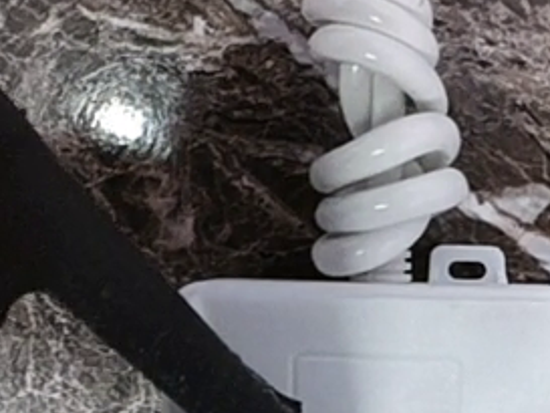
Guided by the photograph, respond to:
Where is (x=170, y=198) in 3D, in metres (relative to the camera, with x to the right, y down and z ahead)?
(-0.023, -0.002, 0.154)

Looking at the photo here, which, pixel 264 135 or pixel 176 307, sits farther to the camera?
pixel 264 135

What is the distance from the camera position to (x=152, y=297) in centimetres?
7.8

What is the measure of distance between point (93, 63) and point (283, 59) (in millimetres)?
46

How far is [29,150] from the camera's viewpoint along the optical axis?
0.063 metres

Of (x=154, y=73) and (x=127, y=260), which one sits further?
(x=154, y=73)

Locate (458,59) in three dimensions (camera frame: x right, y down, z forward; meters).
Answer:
(0.039, -0.033, 0.146)

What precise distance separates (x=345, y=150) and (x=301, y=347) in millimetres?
34

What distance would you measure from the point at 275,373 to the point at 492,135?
0.229 ft

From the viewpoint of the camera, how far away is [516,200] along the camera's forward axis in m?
0.140

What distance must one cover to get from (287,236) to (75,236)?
0.272 feet

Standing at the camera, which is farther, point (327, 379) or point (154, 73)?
point (154, 73)

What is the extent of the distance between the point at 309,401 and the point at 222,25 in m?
0.089

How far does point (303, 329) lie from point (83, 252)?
54mm

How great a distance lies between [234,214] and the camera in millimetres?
151

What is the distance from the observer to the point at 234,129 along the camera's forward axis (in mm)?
153

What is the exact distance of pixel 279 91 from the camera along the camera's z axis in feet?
0.500

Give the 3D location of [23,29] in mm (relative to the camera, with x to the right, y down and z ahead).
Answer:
(-65, -46, 167)

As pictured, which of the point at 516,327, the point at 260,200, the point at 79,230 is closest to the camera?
the point at 79,230

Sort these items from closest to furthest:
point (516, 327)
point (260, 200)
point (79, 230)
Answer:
point (79, 230), point (516, 327), point (260, 200)

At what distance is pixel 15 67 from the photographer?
166mm

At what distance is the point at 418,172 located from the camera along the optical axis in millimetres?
119

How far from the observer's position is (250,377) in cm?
9.2
